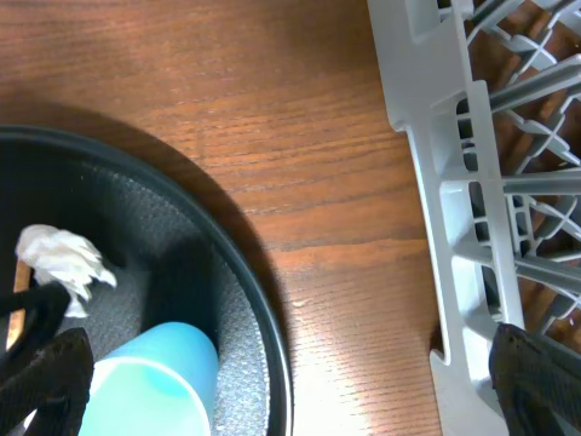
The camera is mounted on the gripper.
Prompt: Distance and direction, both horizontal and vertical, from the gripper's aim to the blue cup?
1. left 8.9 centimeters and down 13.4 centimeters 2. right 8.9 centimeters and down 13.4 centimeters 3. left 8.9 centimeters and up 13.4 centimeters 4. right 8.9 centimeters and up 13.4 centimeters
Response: 1

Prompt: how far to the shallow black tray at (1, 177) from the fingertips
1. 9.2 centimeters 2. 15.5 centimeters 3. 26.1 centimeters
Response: 3

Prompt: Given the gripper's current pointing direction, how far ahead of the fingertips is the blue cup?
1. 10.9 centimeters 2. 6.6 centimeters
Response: 1

